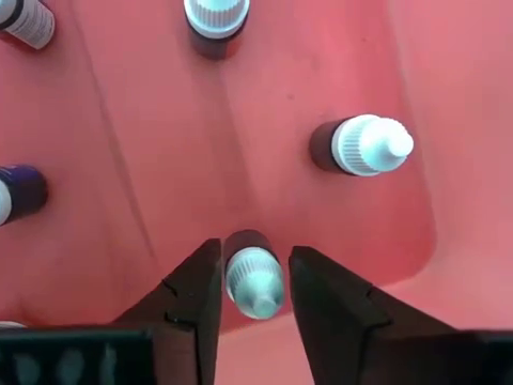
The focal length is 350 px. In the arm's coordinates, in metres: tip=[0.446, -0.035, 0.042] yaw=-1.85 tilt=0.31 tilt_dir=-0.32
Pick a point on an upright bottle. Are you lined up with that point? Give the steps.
Upright bottle: at (254, 280)
Spot straight below the gripper: (260, 255)
Gap right in the image ≈ -0.004 m
Gap up in the image ≈ -0.001 m
Image right, in the arm's axes = (cos(yaw), sin(yaw)) = (cos(-1.85), sin(-1.85)) = (-0.276, -0.961)
Image up, in the arm's axes = (-sin(yaw), cos(yaw)) = (0.961, -0.276)
Move = gap right × image right + gap up × image up = -0.004 × (-0.276, -0.961) + (-0.001) × (0.961, -0.276) = (0.000, 0.004) m
New position = tip + move = (0.446, -0.035) + (0.000, 0.004) = (0.446, -0.031) m
Distance to move = √(0.000² + 0.004²) = 0.004 m
Lined up (within 0.02 m)? 0.004 < 0.02, so yes
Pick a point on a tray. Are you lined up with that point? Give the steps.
Tray: at (482, 128)
Spot straight below the gripper: (260, 255)
Gap right in the image ≈ 0.089 m
Gap up in the image ≈ 0.044 m
Image right, in the arm's axes = (cos(yaw), sin(yaw)) = (cos(-1.85), sin(-1.85)) = (-0.276, -0.961)
Image up, in the arm's axes = (-sin(yaw), cos(yaw)) = (0.961, -0.276)
Move = gap right × image right + gap up × image up = 0.089 × (-0.276, -0.961) + 0.044 × (0.961, -0.276) = (0.018, -0.098) m
New position = tip + move = (0.446, -0.035) + (0.018, -0.098) = (0.464, -0.133) m
Distance to move = √(0.018² + (-0.098)²) = 0.100 m
Lined up (within 0.02 m)? 0.100 ≥ 0.02, so no
